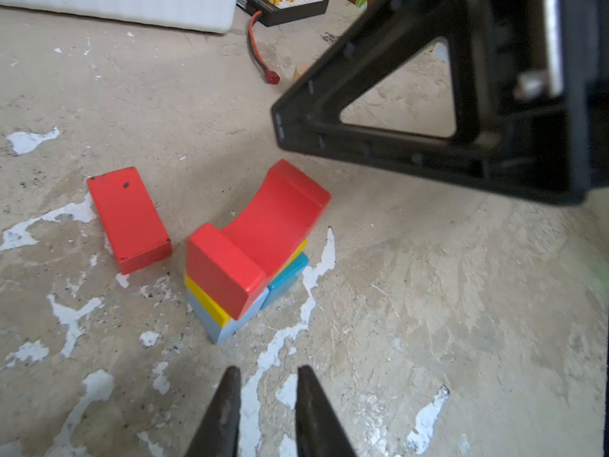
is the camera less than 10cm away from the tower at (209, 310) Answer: No
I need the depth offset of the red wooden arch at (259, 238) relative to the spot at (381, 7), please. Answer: Looks like 4.8cm.
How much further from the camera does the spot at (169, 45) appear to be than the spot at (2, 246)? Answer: Around 14.7cm deeper.
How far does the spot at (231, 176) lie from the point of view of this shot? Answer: That's 22.0cm.
